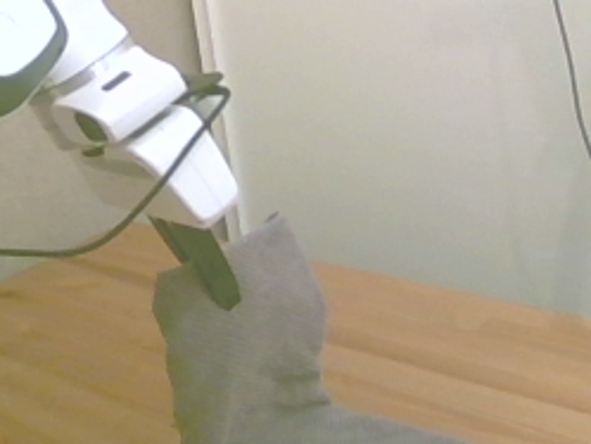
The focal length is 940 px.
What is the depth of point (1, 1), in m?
0.566
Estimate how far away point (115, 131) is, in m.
0.600
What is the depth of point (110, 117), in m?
0.600
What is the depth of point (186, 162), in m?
0.612
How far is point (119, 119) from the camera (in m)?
0.601
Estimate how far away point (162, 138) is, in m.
0.609
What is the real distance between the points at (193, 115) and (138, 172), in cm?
6.8
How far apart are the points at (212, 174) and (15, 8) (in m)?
0.164
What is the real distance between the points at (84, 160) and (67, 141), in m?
0.097
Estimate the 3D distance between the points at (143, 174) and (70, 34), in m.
0.108
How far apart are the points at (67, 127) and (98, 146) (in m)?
0.031
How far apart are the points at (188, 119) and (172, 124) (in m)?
0.012
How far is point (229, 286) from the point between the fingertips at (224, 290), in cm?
1.0
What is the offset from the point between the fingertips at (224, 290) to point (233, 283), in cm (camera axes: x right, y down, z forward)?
0.8, -0.6, -0.5
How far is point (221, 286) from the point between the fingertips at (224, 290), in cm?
1.3
